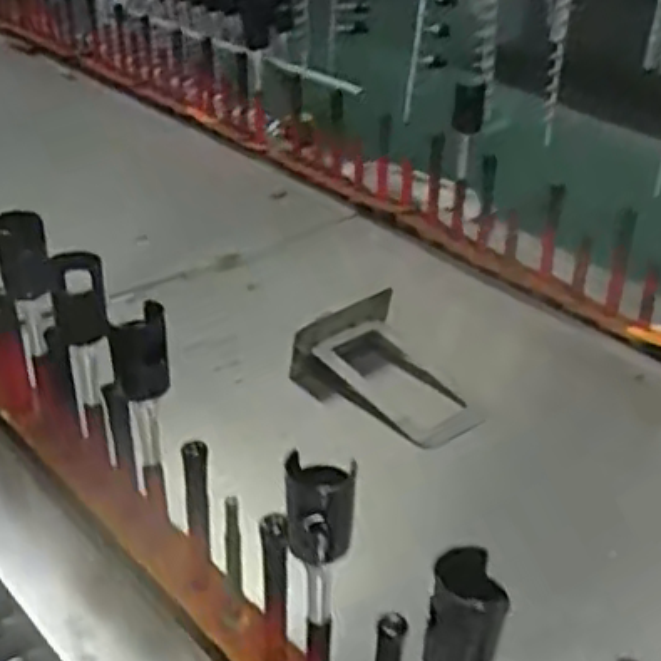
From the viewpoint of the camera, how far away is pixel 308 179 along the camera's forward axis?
154.1 cm

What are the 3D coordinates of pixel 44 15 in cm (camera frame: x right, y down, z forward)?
(-70.9, -78.1, 245.7)

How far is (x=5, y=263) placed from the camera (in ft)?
2.620

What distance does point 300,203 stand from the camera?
1485 millimetres

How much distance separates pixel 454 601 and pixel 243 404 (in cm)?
58.6

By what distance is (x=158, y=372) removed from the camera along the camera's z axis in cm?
69.5

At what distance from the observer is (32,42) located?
1.971 m

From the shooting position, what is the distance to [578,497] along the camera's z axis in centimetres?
93.4

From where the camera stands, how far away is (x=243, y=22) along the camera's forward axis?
2.244 m

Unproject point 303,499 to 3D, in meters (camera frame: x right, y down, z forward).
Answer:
(-0.015, 0.099, 0.553)

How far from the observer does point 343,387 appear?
1072 millimetres

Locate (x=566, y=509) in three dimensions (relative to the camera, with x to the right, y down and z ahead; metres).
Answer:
(0.234, 0.177, 0.925)

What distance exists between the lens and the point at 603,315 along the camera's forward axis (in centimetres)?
118.1

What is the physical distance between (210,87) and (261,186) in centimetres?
71.1

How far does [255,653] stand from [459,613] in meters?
0.293
